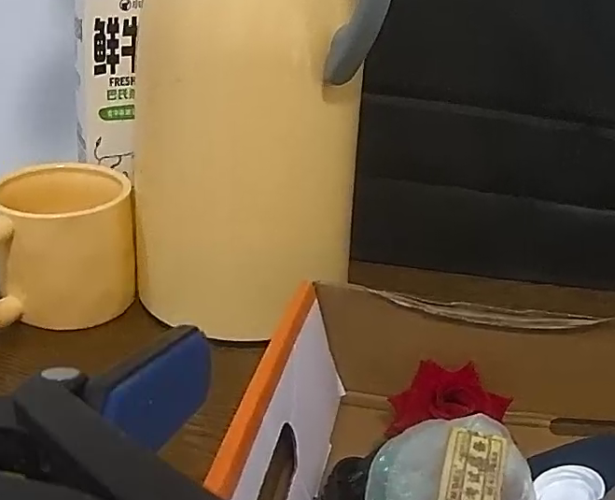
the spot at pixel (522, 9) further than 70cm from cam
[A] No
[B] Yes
[A]
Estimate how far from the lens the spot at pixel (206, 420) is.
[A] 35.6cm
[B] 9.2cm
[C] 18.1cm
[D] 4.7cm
[A]
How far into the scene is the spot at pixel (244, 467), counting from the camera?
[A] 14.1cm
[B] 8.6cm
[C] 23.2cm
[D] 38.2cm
[C]
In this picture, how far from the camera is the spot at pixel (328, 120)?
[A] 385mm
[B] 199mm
[A]
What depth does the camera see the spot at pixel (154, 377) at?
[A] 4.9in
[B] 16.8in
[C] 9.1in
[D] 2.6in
[A]
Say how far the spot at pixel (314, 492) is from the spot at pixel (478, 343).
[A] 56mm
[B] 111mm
[B]
